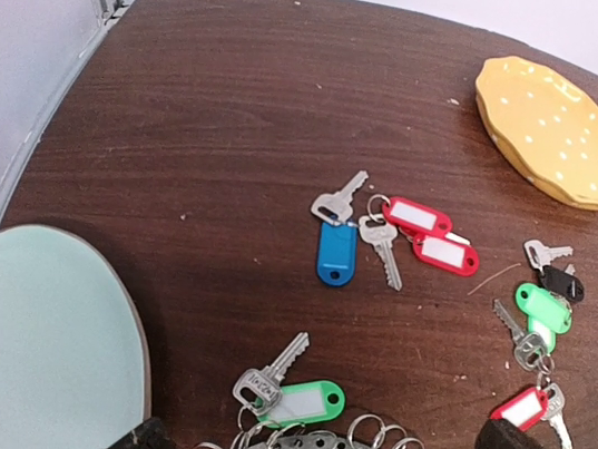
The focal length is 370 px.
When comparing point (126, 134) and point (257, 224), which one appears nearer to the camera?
point (257, 224)

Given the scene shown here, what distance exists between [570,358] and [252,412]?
21.9 centimetres

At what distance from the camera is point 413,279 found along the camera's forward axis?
0.227 m

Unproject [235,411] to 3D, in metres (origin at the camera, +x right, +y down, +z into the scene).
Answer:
(-0.035, 0.099, 0.182)

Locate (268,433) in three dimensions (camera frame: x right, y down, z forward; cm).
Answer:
(-1.7, 11.0, 17.6)

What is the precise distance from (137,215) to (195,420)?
0.444ft

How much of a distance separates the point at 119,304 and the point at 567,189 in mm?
327

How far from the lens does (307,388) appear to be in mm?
188

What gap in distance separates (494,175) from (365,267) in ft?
0.480

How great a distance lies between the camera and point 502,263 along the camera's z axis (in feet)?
0.780

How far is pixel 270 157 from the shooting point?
0.874 ft

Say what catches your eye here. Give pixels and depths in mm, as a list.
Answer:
- pale flowered plate [35,363]: 175 mm
- green-tagged key [291,402]: 183 mm

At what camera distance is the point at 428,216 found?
24.1 cm

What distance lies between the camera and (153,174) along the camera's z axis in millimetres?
253

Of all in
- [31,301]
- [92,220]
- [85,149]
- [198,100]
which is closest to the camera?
[31,301]

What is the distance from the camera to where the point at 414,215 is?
0.243 meters

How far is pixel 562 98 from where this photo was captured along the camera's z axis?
33.4 cm

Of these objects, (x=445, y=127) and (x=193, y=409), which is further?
(x=445, y=127)
